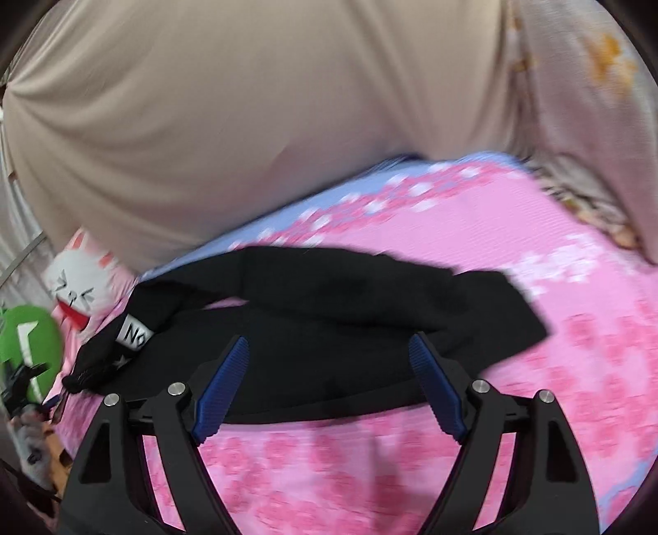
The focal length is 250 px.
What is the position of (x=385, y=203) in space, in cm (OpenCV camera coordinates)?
(10.5, -12.0, 44.7)

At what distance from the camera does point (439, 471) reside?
0.423ft

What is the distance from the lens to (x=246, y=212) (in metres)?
0.599

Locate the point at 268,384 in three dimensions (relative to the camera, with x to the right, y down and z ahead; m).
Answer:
(-0.060, 0.116, 0.230)

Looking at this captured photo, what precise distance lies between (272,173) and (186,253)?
16.11 inches

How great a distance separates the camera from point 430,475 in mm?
129

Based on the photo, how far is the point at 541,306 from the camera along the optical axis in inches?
7.22

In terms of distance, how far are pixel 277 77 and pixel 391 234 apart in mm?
351

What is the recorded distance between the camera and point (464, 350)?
0.629ft

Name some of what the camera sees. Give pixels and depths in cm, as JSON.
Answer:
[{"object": "black pants", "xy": [329, 329], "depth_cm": 25.8}]

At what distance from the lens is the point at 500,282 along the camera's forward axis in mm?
226

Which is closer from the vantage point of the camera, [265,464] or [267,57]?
[265,464]

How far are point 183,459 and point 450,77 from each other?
57.0 cm

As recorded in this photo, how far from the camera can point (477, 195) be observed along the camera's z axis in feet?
1.176

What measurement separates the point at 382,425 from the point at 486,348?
112 millimetres

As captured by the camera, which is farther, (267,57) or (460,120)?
(460,120)

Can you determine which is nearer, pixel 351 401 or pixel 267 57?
pixel 351 401

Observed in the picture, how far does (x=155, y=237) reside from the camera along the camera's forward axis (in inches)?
25.27
